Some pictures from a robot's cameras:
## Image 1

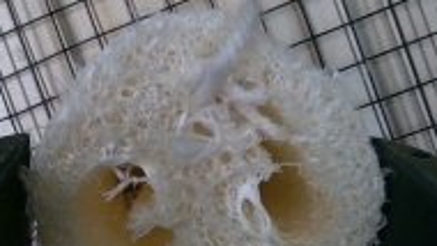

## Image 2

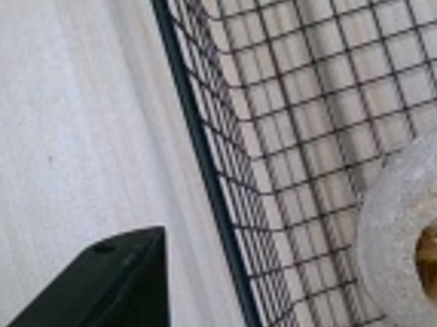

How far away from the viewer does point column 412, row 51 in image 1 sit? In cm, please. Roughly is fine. 17 centimeters.
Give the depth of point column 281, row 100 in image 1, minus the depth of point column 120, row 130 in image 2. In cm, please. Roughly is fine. -18 centimeters.
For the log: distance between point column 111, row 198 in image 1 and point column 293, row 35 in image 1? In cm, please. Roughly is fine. 11 centimeters.
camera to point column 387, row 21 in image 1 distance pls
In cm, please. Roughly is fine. 17 centimeters.
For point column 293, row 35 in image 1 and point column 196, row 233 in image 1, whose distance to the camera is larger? Point column 293, row 35 in image 1.
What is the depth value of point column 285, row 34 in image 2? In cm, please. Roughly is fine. 24 centimeters.
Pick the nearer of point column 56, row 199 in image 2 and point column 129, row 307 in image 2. Point column 129, row 307 in image 2.
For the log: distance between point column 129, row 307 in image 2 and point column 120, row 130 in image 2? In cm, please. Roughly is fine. 17 centimeters.
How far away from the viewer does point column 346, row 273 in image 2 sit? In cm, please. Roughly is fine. 23 centimeters.
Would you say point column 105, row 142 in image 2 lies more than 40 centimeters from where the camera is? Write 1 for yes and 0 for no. 0
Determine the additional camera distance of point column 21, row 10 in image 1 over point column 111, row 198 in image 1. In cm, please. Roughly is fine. 9 centimeters.
